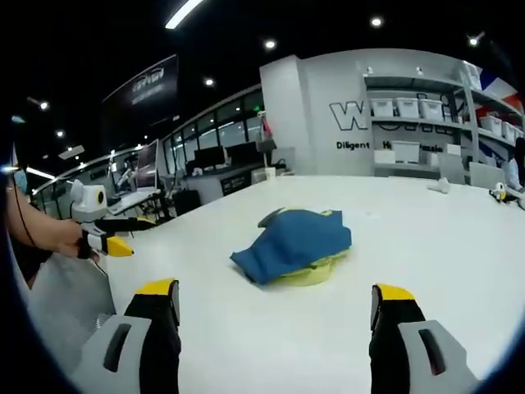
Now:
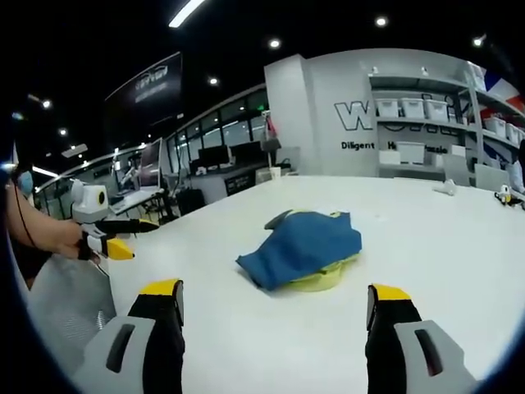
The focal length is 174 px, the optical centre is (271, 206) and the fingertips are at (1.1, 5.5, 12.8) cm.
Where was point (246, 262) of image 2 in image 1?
[239, 258]
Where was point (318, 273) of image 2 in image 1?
[308, 268]
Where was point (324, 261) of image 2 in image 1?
[314, 256]
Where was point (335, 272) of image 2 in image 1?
[325, 267]
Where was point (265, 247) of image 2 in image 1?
[257, 244]
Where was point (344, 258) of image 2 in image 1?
[334, 254]
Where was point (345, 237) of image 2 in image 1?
[336, 234]
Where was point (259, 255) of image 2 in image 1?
[252, 252]
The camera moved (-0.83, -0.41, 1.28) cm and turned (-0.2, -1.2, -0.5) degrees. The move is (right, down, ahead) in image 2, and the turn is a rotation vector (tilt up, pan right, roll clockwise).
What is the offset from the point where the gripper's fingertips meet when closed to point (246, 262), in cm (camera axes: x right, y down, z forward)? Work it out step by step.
In image 1: (239, 258)
Lens distortion: small
With the camera's turn undone = (239, 258) rotated by (0.2, 1.2, 0.5) degrees = (242, 257)
Disparity in y = 257 - 262 = -5 px, too small to triangulate
Depth by eye ~ 30.3 cm
Right of the camera ~ -4.6 cm
Down from the camera ~ 10.2 cm
Offset = (right, down, depth) - fingertips = (-4.6, 10.2, 30.3) - (1.1, 5.5, 12.8) = (-5.7, 4.7, 17.5) cm
Between the fingers? no
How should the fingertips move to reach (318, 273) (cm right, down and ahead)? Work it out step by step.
In image 1: (308, 268)
Lens distortion: small
With the camera's turn undone = (308, 268) rotated by (0.2, 1.2, 0.5) degrees = (311, 268)
Disparity in x = 311 - 318 = -7 px, too small to triangulate
Depth by eye ~ 25.0 cm
Right of the camera ~ 7.3 cm
Down from the camera ~ 10.5 cm
Offset = (right, down, depth) - fingertips = (7.3, 10.5, 25.0) - (1.1, 5.5, 12.8) = (6.2, 5.0, 12.2) cm
Between the fingers? no
